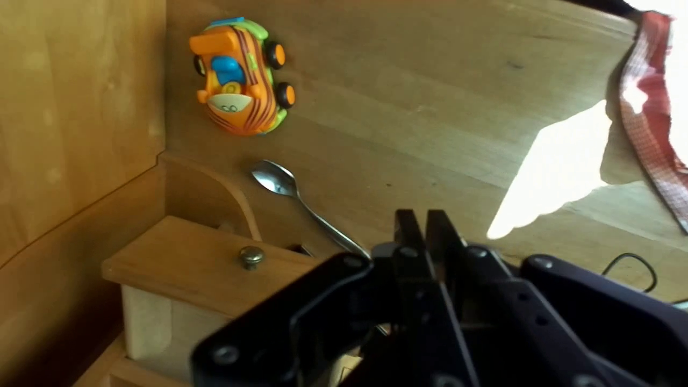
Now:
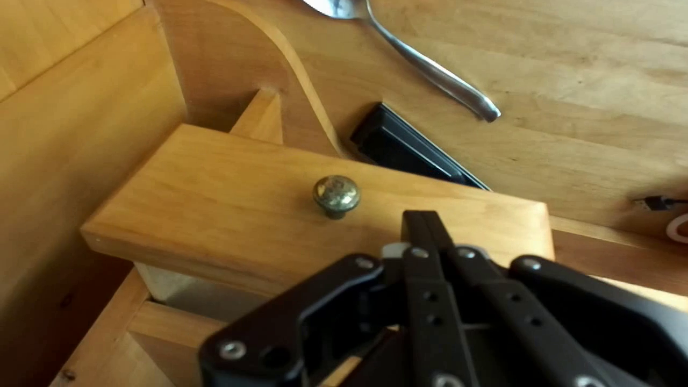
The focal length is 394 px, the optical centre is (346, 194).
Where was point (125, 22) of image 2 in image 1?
[143, 175]
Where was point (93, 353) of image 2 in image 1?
[86, 386]
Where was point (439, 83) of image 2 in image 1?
[337, 239]
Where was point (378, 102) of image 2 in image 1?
[299, 245]
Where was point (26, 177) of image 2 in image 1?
[58, 269]
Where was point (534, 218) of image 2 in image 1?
hidden
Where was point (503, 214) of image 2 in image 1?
hidden
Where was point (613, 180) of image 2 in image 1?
hidden
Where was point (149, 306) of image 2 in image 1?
[127, 361]
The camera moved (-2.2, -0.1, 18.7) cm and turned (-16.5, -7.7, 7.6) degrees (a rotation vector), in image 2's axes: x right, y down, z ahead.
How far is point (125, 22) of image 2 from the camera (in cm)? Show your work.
In image 1: (143, 175)
Lens distortion: small
With the camera's turn undone = (143, 175) rotated by (16.5, 7.7, -7.6) degrees = (190, 85)
Disparity in x = 190 - 125 = 65 px
Pixels from centre = 190 - 346 = -156 px
Depth = (focal length * move right - pixels from centre * move ahead) / disparity = (394 * (-2.2) - (-156) * 18.7) / 65 = (-866.8 - (-2917.2)) / 65 = 2050.4 / 65 = 31.5 cm
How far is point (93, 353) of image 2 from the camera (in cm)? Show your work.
In image 1: (86, 386)
Lens distortion: small
With the camera's turn undone = (86, 386) rotated by (16.5, 7.7, -7.6) degrees = (192, 276)
Disparity in x = 192 - 93 = 99 px
Pixels from centre = 192 - 346 = -154 px
Depth = (focal length * move right - pixels from centre * move ahead) / disparity = (394 * (-2.2) - (-154) * 18.7) / 99 = (-866.8 - (-2879.8)) / 99 = 2013 / 99 = 20.3 cm
